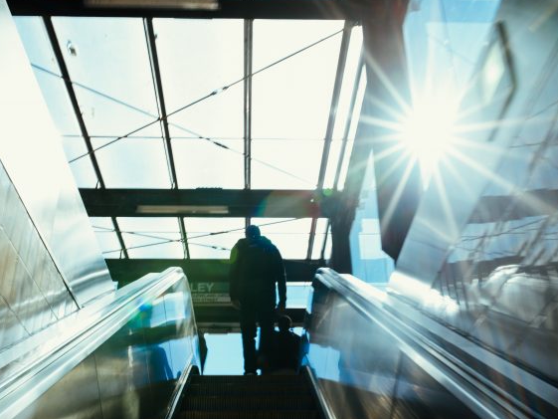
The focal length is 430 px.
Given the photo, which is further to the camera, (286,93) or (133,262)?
(133,262)

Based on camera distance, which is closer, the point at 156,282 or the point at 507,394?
the point at 507,394

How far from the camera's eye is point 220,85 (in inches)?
323

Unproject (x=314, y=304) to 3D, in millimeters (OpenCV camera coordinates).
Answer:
(444, 1181, 5394)

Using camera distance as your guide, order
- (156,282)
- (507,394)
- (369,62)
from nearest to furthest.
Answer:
(507,394), (156,282), (369,62)

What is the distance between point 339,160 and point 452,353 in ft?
28.2

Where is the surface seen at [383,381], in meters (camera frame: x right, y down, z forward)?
(0.56, 0.92, 2.31)

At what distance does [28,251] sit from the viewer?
3068 millimetres

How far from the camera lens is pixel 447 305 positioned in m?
2.68

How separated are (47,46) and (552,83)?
7.91m

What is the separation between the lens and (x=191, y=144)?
934 centimetres

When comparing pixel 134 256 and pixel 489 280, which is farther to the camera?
pixel 134 256

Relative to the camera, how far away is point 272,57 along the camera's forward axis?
7.80 m

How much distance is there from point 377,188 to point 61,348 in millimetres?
5321

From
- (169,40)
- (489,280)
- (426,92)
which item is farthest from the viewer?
(169,40)

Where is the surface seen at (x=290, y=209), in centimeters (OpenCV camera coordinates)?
(29, 0, 1067)

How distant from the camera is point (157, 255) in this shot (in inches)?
518

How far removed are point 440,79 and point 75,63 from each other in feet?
20.5

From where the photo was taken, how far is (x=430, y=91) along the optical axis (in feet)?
16.4

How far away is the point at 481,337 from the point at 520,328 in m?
0.31

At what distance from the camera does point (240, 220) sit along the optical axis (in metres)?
11.8

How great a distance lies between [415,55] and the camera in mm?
5578

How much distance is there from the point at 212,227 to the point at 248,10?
22.3 feet
